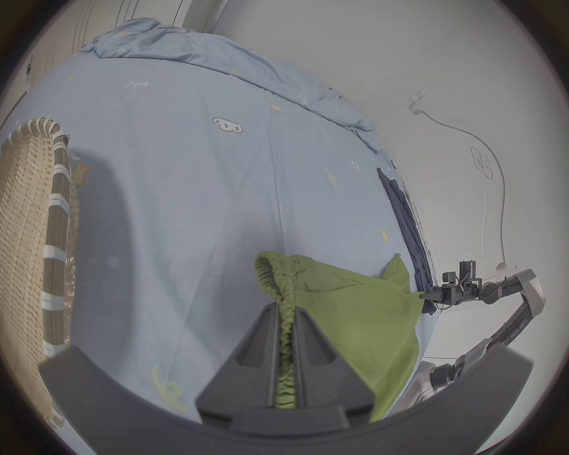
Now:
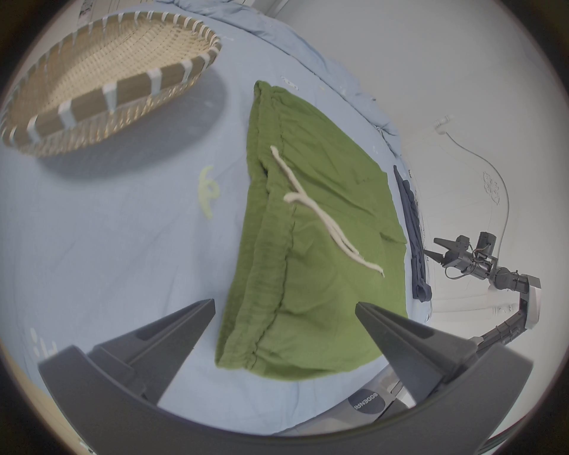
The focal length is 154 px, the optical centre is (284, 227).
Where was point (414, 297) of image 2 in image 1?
[424, 312]
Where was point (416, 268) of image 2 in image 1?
[421, 283]
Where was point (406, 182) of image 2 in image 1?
[394, 182]
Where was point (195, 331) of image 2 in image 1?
on the gripper
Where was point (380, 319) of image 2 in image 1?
on the gripper
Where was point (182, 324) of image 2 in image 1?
on the gripper
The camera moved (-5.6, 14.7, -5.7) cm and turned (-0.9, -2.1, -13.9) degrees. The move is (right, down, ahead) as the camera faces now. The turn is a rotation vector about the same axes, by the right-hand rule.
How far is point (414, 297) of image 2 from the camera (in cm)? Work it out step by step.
In image 1: (424, 312)
Lens distortion: too large to triangulate
Depth ≈ 42.0 cm
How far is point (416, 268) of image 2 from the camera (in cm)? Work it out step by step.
In image 1: (421, 283)
Lens distortion: too large to triangulate
Depth ≈ 45.1 cm
